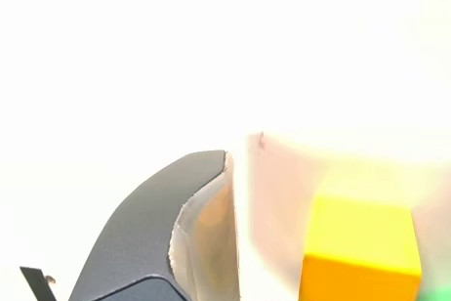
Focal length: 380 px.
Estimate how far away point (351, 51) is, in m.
0.136
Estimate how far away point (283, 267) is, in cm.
19.5
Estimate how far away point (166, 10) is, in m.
0.147
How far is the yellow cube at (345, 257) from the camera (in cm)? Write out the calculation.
Actual size ≈ 3.9 cm
Edge pixels: (304, 251), (420, 270)
Size in pixels = √((420 − 304)² + (270 − 251)²) = 118 px
Distance = focal length × actual size ÷ size in pixels = 380 × 3.9 ÷ 118 = 12.6 cm
